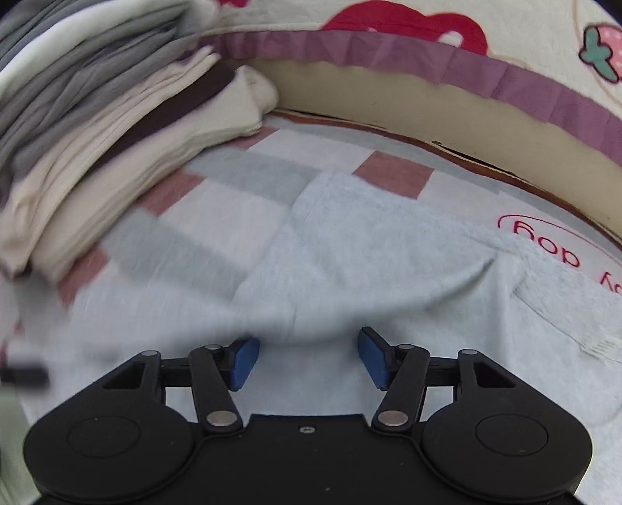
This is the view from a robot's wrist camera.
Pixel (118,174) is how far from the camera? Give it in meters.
0.241 meters
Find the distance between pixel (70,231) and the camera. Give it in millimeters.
211 millimeters
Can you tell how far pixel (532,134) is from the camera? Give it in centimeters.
21.2 centimeters
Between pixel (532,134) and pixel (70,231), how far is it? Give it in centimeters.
47.9 centimeters
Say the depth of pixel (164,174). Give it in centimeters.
29.9 centimeters
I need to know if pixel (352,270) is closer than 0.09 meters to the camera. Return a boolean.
False
